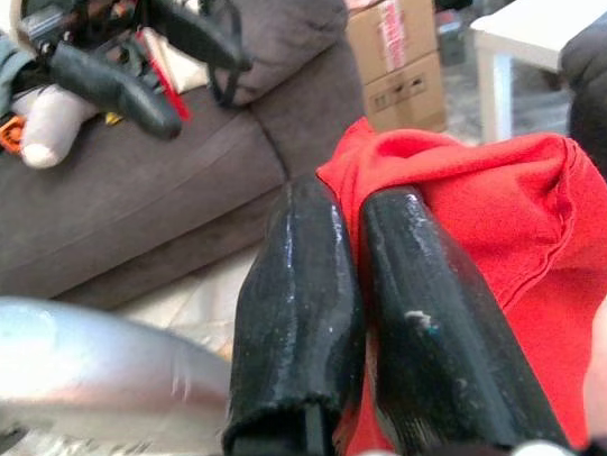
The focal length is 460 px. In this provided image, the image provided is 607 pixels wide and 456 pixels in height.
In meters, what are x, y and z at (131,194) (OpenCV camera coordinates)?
(-0.330, -0.064, 0.859)

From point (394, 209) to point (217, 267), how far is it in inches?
42.99

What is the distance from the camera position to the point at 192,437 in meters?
0.349

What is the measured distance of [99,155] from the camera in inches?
34.19

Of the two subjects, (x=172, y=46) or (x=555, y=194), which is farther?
(x=172, y=46)

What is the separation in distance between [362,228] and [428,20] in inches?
43.22

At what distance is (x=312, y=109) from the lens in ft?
2.869

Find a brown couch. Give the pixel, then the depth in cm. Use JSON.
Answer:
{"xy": [106, 188], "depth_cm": 85.7}

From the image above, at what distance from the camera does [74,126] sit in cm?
84.7

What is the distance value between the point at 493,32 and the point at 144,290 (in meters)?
0.923

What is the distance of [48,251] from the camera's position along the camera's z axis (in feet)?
2.886

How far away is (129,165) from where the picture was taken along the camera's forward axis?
0.855 meters

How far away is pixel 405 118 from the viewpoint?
1138 millimetres

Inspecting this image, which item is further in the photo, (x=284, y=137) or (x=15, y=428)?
(x=284, y=137)

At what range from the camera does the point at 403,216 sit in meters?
0.069

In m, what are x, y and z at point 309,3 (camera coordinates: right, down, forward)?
(0.009, -0.381, 0.749)

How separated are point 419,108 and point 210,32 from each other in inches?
37.91

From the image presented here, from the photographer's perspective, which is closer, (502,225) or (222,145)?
(502,225)
